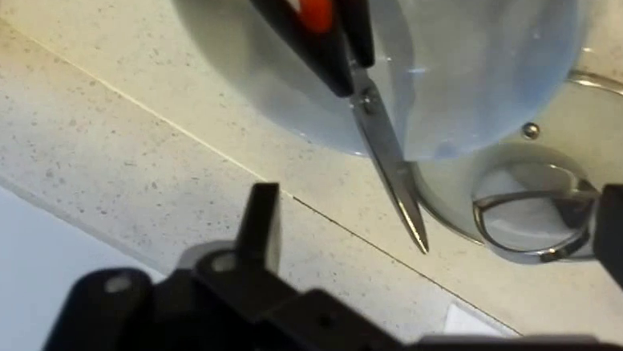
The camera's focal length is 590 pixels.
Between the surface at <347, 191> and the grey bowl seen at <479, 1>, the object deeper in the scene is the surface at <347, 191>.
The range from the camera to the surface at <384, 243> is 49.9 centimetres.
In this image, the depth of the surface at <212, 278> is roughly 11.2 centimetres.
